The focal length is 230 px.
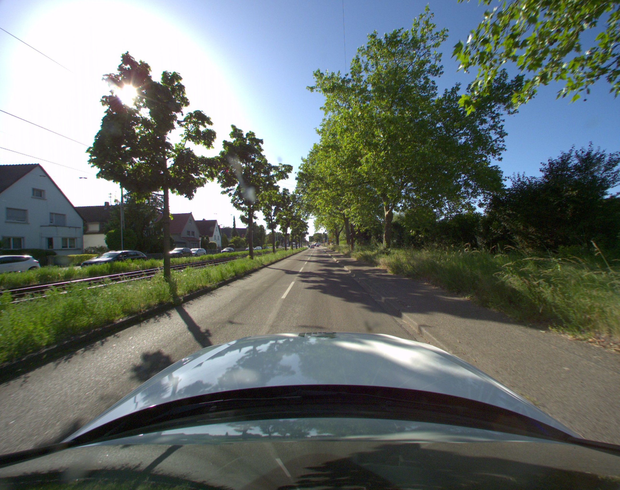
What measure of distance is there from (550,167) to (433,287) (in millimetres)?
8515

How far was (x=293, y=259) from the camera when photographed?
23.5 meters

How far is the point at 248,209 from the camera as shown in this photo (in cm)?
1766

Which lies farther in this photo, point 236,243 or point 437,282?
point 236,243

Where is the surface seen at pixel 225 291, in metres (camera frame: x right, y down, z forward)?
(-3.05, 1.60, 7.95)

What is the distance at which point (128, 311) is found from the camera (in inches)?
200

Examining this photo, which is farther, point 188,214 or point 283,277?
point 188,214

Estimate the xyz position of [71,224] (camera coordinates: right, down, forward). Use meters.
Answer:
(-30.14, -2.33, 28.77)

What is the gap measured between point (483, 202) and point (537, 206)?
537 centimetres

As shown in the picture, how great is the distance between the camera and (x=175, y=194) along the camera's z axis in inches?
338

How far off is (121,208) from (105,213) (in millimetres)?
8263

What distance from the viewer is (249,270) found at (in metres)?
13.3

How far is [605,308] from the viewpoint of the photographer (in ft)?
10.0

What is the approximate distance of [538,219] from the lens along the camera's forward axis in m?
10.5

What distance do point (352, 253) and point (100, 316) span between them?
19.5 metres

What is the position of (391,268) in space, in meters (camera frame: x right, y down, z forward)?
(3.50, 1.12, 10.52)

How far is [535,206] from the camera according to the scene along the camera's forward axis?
10692 mm

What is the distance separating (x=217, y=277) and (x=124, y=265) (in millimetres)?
11141

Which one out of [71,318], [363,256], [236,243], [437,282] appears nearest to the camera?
[71,318]

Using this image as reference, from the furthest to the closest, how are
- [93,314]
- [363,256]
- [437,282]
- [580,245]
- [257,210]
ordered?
[257,210] → [363,256] → [580,245] → [437,282] → [93,314]

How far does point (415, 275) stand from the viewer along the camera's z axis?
8.57 meters

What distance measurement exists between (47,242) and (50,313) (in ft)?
110

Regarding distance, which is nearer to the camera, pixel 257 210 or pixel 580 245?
pixel 580 245
